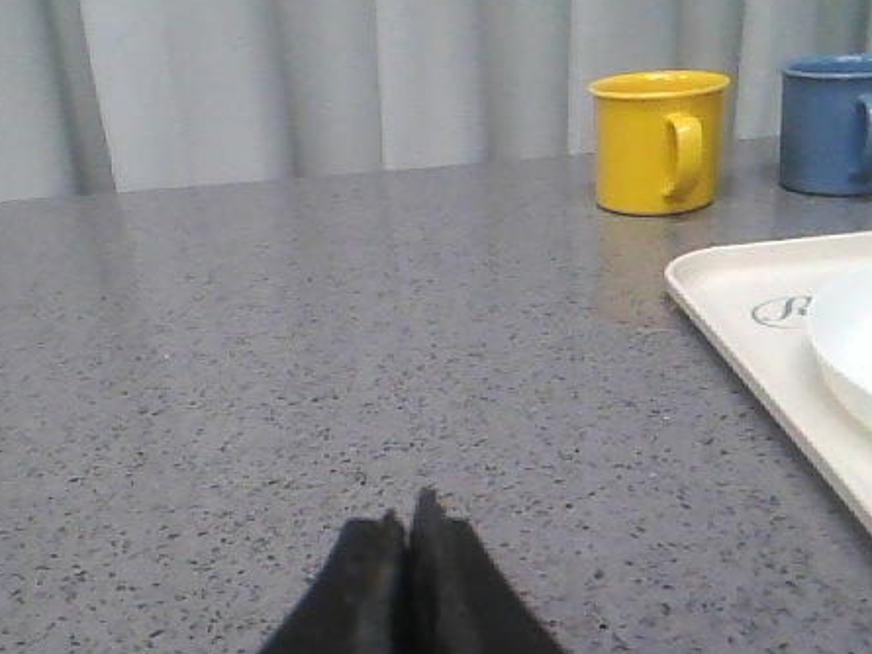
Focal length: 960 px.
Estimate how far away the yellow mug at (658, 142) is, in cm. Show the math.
Real size ≈ 6.7 cm
Edge pixels: (598, 142), (720, 142)
Apparent size = 720 − 598 = 122 px
Distance = focal length × real size / apparent size = 960 × 6.7 / 122 = 52.7 cm
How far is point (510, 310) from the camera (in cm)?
43.2
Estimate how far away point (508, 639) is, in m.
0.09
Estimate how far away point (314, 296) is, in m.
0.47
